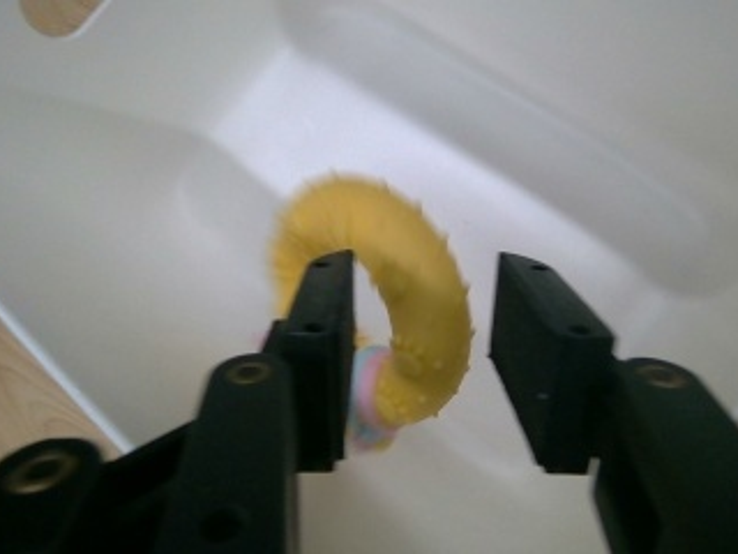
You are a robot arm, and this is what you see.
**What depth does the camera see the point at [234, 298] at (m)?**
0.252

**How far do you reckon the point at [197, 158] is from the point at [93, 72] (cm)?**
6.7

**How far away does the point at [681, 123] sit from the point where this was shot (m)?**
0.188

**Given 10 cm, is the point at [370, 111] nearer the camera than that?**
no

